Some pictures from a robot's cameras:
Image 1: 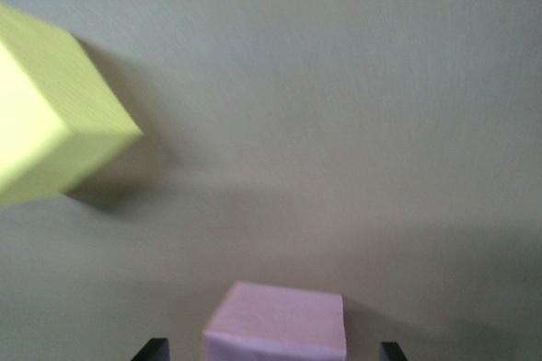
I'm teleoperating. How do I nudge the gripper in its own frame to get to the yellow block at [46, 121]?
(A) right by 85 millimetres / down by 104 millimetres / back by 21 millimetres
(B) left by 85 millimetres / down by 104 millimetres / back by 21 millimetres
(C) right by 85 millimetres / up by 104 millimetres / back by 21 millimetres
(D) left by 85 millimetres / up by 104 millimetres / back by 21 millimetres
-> (D)
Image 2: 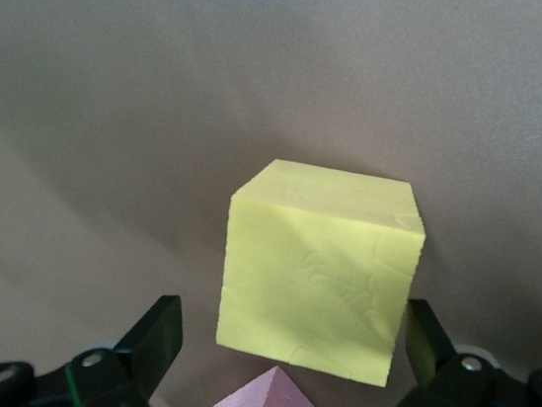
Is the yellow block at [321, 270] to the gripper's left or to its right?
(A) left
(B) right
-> (B)
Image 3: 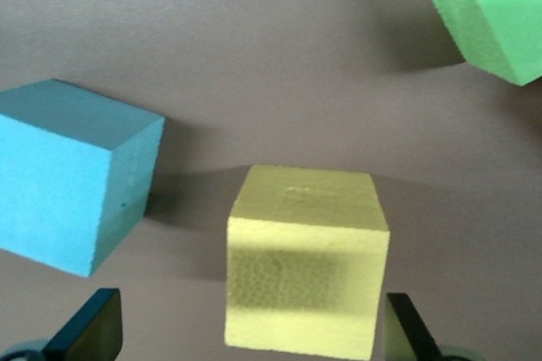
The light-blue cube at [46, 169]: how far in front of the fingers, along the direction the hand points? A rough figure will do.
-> 11 millimetres
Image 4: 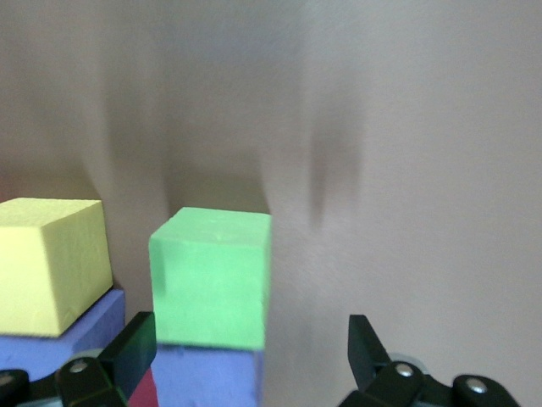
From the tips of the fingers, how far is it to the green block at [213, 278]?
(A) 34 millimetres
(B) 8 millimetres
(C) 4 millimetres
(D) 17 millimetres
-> (A)
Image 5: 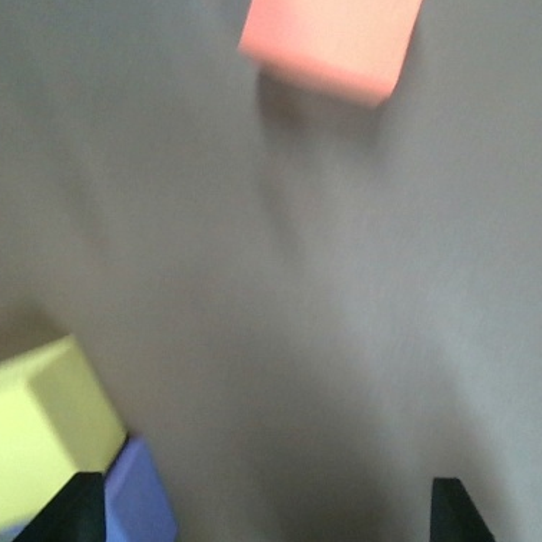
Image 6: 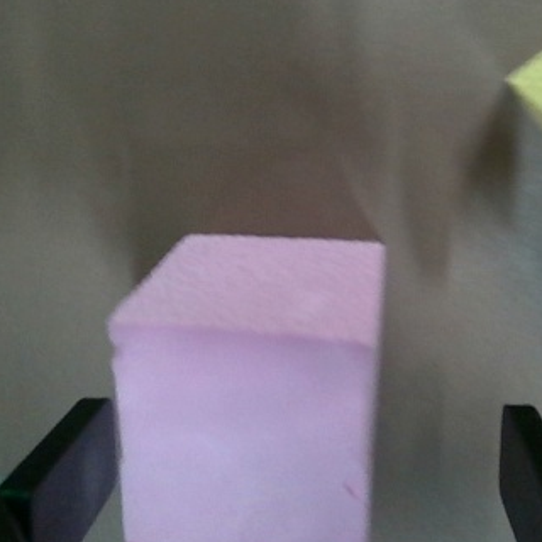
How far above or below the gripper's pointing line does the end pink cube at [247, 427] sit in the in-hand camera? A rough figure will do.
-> up by 14 millimetres
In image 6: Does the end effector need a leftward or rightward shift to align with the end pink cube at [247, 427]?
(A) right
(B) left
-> (B)
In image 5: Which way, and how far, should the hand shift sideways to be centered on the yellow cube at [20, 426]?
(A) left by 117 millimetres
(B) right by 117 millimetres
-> (A)
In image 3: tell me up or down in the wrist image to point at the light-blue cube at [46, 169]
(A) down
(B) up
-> (B)
